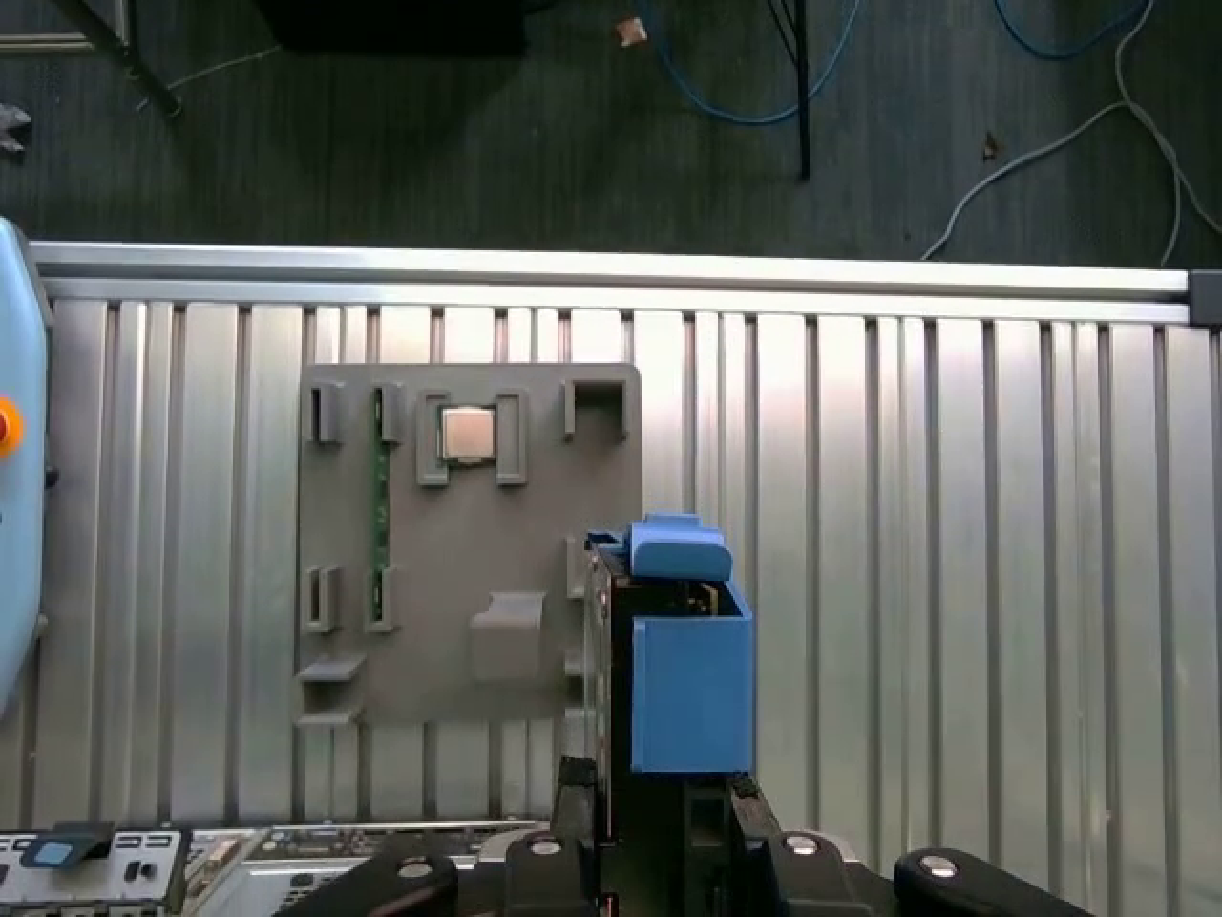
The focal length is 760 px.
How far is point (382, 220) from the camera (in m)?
1.287
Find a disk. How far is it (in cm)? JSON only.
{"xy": [688, 669], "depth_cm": 12.4}
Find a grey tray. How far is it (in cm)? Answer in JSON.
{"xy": [461, 575], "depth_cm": 45.7}
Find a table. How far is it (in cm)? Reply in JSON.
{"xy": [955, 575], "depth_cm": 48.3}
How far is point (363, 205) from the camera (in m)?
1.286
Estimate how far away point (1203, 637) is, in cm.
49.0
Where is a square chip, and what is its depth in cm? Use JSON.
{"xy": [468, 436], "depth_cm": 45.1}
